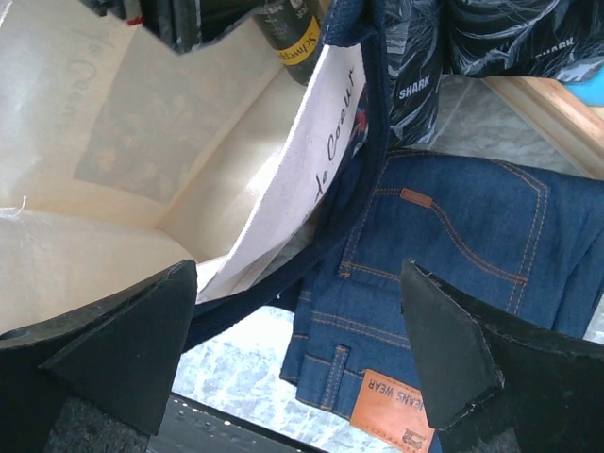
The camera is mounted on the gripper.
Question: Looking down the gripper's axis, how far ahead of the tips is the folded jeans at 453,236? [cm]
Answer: Along where the gripper points, the separation between its tips and the folded jeans at 453,236 is 12.2 cm.

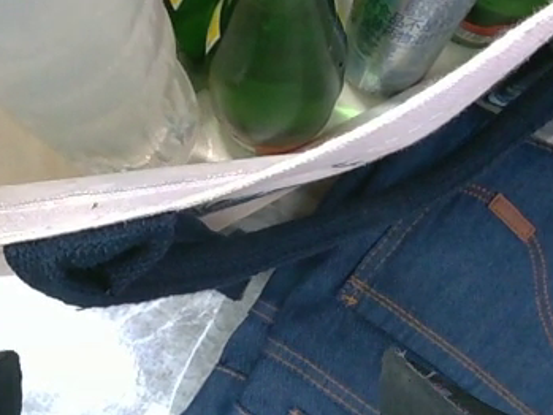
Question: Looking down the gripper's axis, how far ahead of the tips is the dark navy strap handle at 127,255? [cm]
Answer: Along where the gripper points, the separation between its tips and the dark navy strap handle at 127,255 is 1.0 cm.

